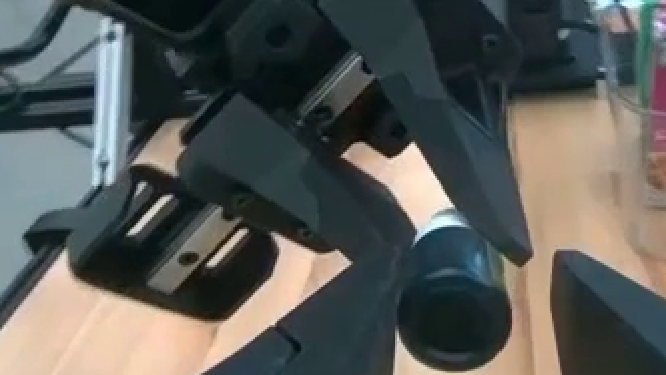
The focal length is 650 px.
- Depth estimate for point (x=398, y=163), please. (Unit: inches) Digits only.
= 20.3
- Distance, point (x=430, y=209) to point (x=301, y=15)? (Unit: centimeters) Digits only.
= 29.8
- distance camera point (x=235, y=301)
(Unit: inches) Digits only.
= 8.8
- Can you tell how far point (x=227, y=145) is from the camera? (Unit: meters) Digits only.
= 0.172
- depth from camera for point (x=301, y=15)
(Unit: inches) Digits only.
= 6.9
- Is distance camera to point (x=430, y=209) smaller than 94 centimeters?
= yes
